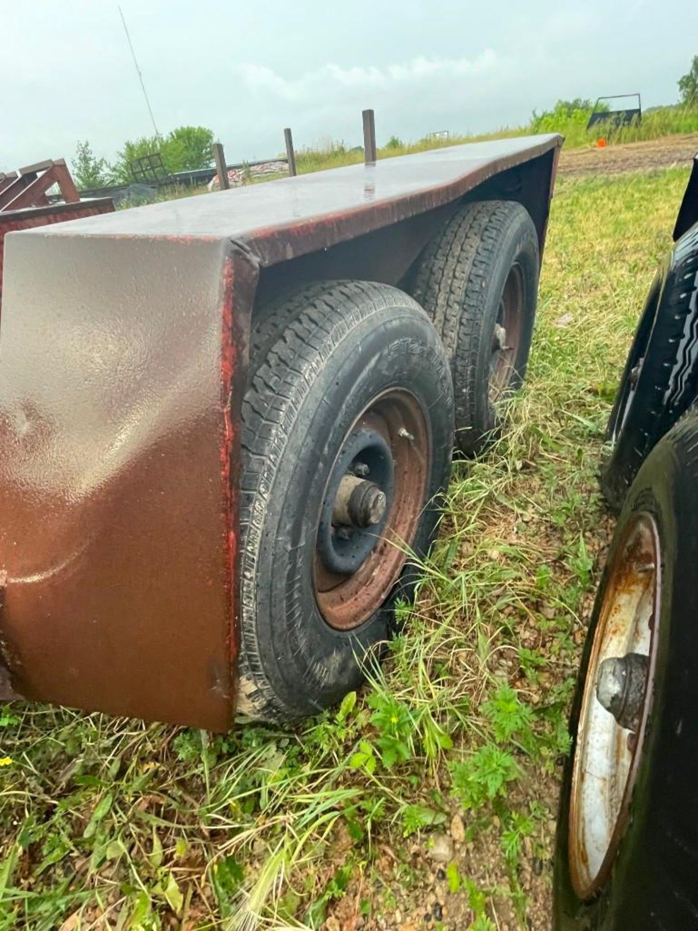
The black rubber tire near (298, 464) is at a depth of 1.3 m.
The point at (419, 499) is at a depth of 1.9 m.
The point at (292, 518) is at a depth of 1.3 m.
The point at (230, 761) is at a depth of 1.5 m.
The point at (88, 349) is at a depth of 1.2 m.
Going straight from the point at (419, 499) to the black rubber tire near (298, 464) covers 0.6 m.
